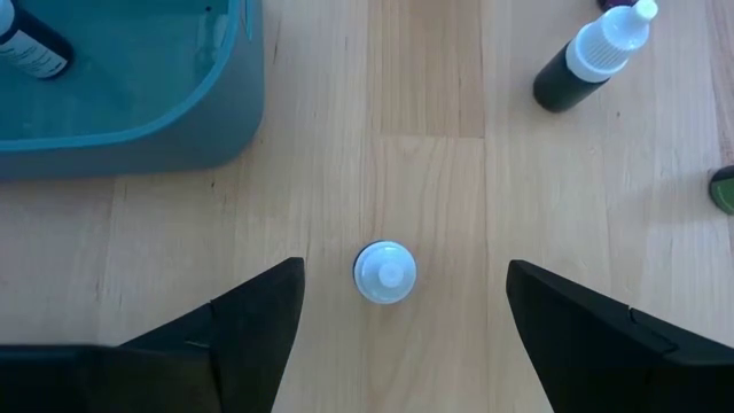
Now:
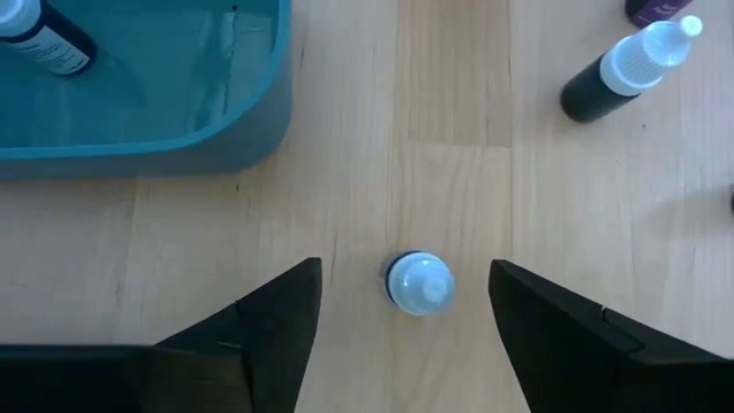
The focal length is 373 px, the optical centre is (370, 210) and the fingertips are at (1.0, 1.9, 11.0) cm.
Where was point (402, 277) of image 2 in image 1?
[362, 265]
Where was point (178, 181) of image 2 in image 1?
[155, 180]
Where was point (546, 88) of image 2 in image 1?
[518, 79]
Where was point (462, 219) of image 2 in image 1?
[436, 210]
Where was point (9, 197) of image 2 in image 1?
out of view
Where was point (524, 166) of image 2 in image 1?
[498, 156]
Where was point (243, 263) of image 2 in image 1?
[219, 259]
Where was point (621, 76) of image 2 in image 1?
[585, 63]
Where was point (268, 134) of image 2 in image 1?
[239, 127]
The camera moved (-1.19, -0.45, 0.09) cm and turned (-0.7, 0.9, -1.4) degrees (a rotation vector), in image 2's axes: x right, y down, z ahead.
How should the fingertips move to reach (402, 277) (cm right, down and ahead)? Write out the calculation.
Same point in image 1: (362, 265)
Lens distortion: small
Without the rotation = (362, 265) rotated by (0.7, -0.9, 1.4) degrees = (355, 260)
Parallax in x = 355 − 402 = -47 px
Pixels from centre = 355 − 370 = -15 px
Depth = (focal length × move right − pixels from centre × move ahead) / parallax = (373 × (-1.19) − (-15) × 0.09) / (-47) = (-443.87 − (-1.35)) / (-47) = -442.52 / (-47) = 9.4 cm
Right of the camera = (x − centre x) × depth / focal length = (402 − 370) × 9.4 / 373 = 0.8 cm
Down from the camera = (y − centre y) × depth / focal length = (277 − 210) × 9.4 / 373 = 1.7 cm
From the fingertips = (right, down, depth) − fingertips = (0.8, 1.7, 9.4) − (1.0, 1.9, 11.0) = (-0.2, -0.2, -1.6) cm
Between the fingers? yes
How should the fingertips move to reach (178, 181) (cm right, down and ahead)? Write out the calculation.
Same point in image 1: (155, 180)
Lens distortion: small
Without the rotation = (155, 180) rotated by (0.7, -0.9, 1.4) degrees = (148, 170)
Parallax in x = 148 − 178 = -30 px
Pixels from centre = 148 − 370 = -222 px
Depth = (focal length × move right − pixels from centre × move ahead) / parallax = (373 × (-1.19) − (-222) × 0.09) / (-30) = (-443.87 − (-19.98)) / (-30) = -423.89 / (-30) = 14.1 cm
Right of the camera = (x − centre x) × depth / focal length = (178 − 370) × 14.1 / 373 = -7.3 cm
Down from the camera = (y − centre y) × depth / focal length = (181 − 210) × 14.1 / 373 = -1.1 cm
From the fingertips = (right, down, depth) − fingertips = (-7.3, -1.1, 14.1) − (1.0, 1.9, 11.0) = (-8.3, -3.0, 3.1) cm
Between the fingers? no
